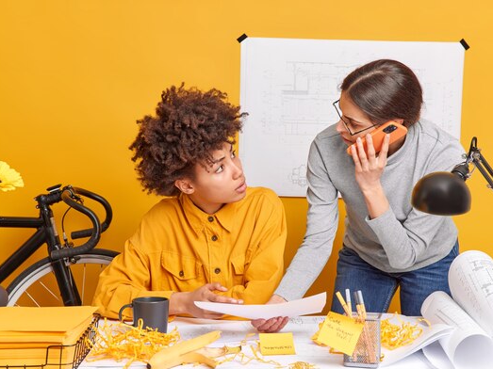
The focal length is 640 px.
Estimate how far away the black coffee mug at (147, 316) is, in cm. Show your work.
Opposite edges: (118, 314), (168, 314)
True size ≈ 11.1 cm
Size in the image = 168 - 118 = 50 px
Depth = focal length * true size / size in the image = 640 * 11.1 / 50 = 142.1 cm
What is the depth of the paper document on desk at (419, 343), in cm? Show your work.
Opposite edges: (379, 367), (451, 327)
True size ≈ 16.7 cm
Size in the image = sqrt((451 - 379)^2 + (367 - 327)^2) = 82 px
Depth = focal length * true size / size in the image = 640 * 16.7 / 82 = 130.3 cm
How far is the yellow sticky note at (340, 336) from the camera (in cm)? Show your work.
Opposite edges: (321, 324), (359, 339)
True size ≈ 7.9 cm
Size in the image = sqrt((359 - 321)^2 + (339 - 324)^2) = 41 px
Depth = focal length * true size / size in the image = 640 * 7.9 / 41 = 123.3 cm
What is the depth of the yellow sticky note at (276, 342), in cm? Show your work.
Opposite edges: (258, 344), (294, 343)
True size ≈ 7.7 cm
Size in the image = sqrt((294 - 258)^2 + (344 - 343)^2) = 36 px
Depth = focal length * true size / size in the image = 640 * 7.7 / 36 = 136.9 cm
